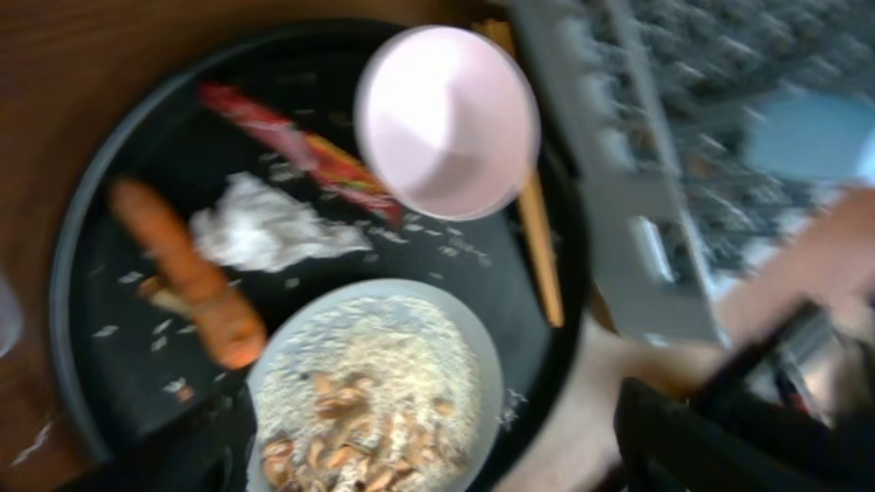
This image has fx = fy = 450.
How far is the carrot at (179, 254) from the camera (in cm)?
25.0
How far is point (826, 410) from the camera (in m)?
0.536
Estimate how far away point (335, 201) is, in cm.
30.0
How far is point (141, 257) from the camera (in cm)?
25.6
